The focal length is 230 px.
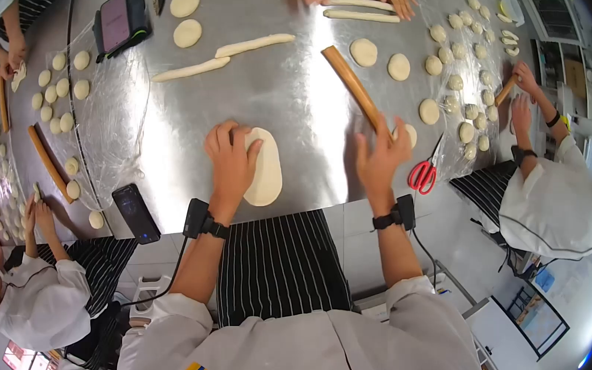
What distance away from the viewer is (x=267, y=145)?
0.466 m

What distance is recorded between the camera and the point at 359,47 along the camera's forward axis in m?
0.395

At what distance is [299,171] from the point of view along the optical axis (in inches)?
19.56

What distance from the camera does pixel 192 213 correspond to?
374 mm

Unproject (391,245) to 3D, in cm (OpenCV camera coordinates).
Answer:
(19.8, 12.6, 43.1)

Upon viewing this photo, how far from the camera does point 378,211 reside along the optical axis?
1.466 ft

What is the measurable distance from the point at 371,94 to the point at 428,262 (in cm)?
207.0

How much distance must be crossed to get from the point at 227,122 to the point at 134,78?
0.254 meters

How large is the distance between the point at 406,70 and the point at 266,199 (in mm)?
449

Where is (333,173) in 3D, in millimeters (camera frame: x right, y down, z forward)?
(86, -26, 512)

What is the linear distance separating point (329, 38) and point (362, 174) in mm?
298

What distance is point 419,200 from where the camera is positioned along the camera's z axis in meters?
1.642

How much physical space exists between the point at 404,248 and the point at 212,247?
38.4 centimetres

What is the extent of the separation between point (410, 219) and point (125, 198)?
0.649 m

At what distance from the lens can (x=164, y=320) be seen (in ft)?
0.919

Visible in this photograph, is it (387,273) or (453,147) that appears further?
(453,147)

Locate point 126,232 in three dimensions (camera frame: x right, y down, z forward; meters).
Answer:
(-0.456, 0.133, 0.479)

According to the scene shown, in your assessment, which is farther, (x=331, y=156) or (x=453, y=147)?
(x=453, y=147)

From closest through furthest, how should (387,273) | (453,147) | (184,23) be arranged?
(184,23) < (387,273) < (453,147)

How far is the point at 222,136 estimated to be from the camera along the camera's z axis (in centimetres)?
39.9

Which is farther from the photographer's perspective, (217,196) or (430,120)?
(430,120)

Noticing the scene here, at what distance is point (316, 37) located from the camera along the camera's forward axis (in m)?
0.402

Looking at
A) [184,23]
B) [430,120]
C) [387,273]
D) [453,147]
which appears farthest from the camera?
[453,147]
